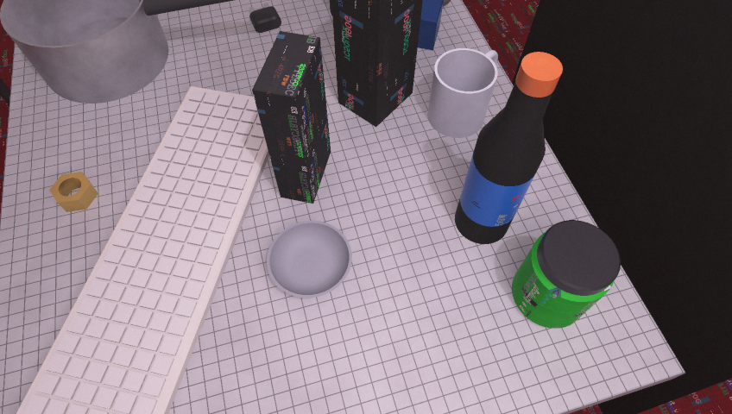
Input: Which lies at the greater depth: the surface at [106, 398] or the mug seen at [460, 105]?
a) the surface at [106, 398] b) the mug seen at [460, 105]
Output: b
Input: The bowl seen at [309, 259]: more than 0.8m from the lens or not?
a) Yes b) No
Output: b
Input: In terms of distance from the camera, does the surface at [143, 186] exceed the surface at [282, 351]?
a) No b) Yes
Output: b
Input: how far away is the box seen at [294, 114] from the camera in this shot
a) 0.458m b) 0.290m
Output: a
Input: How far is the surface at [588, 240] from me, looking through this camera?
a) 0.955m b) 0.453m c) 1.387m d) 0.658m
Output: b
